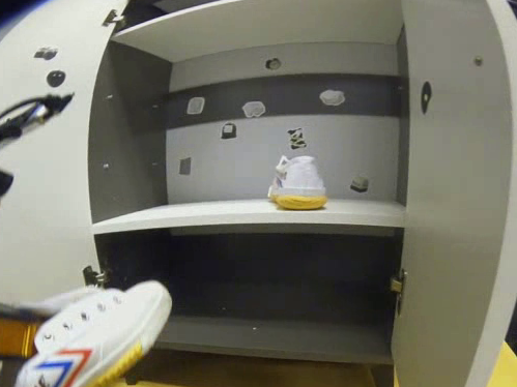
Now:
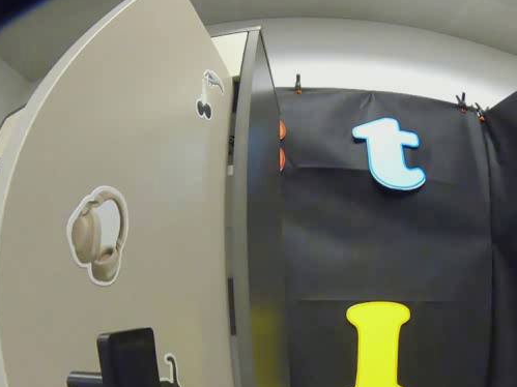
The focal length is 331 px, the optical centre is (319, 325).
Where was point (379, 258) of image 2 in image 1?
hidden
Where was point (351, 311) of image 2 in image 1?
hidden
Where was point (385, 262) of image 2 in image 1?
hidden
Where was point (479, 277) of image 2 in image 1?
out of view
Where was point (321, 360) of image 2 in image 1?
hidden
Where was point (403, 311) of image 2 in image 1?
hidden
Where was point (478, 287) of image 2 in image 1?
out of view
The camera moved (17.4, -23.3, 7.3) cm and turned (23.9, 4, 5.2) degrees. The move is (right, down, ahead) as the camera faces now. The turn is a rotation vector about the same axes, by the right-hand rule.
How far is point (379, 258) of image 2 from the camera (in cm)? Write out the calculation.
Match in image 1: hidden, so can't triangulate
Depth by eye ≈ 78.0 cm
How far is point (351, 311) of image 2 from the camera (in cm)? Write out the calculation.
Match in image 1: hidden, so can't triangulate
Depth by eye ≈ 77.4 cm
